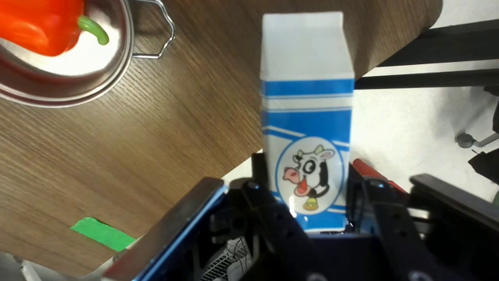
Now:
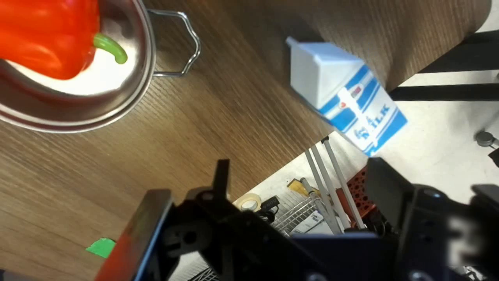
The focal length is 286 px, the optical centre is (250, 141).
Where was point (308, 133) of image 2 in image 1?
hidden
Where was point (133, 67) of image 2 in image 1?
[116, 50]
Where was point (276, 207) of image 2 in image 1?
hidden
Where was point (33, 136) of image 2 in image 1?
[21, 114]
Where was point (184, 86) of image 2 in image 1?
[163, 69]
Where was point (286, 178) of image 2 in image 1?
hidden
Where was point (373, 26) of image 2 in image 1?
hidden
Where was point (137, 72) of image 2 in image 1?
[119, 54]
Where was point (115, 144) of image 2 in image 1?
[98, 124]
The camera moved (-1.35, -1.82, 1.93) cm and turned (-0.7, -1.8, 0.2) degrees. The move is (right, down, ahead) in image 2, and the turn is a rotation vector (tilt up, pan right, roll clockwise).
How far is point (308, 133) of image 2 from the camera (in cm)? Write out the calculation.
In image 1: hidden, so can't triangulate
Depth by eye ≈ 25.6 cm
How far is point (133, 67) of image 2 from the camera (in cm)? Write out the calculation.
In image 1: (116, 50)
Lens distortion: small
Without the rotation = (116, 50) rotated by (0.7, 1.8, -0.2) degrees = (126, 48)
Parallax in y = 48 - 67 = -19 px
Pixels from centre = 48 - 141 = -93 px
Depth = (focal length × move down - pixels from centre × move ahead) / parallax = (286 × (-1.82) - (-93) × 1.93) / (-19) = (-520.52 - (-179.49)) / (-19) = -341.03 / (-19) = 17.9 cm
